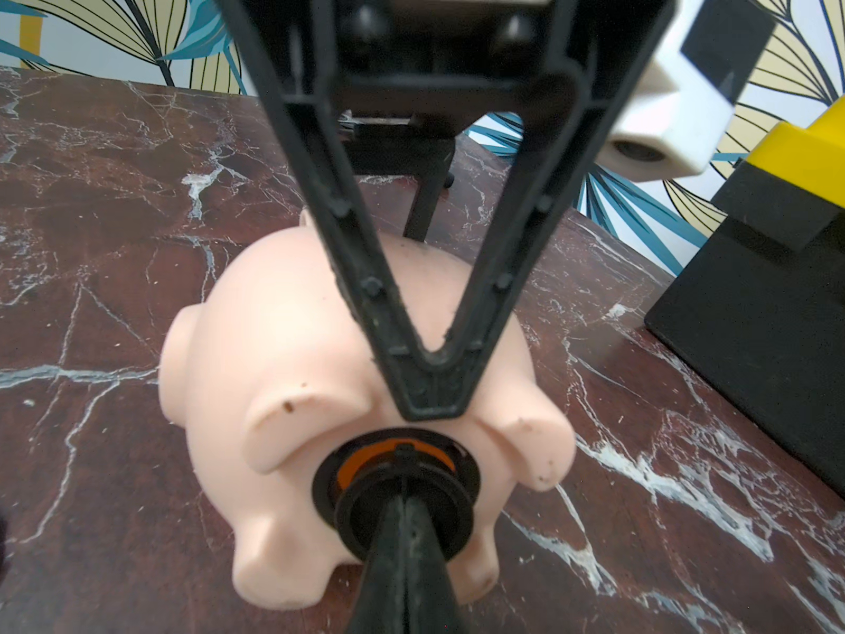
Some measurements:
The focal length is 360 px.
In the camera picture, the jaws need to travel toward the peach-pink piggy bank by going up.
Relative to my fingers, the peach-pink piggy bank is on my left.
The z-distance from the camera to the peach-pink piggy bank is 7.0 cm.
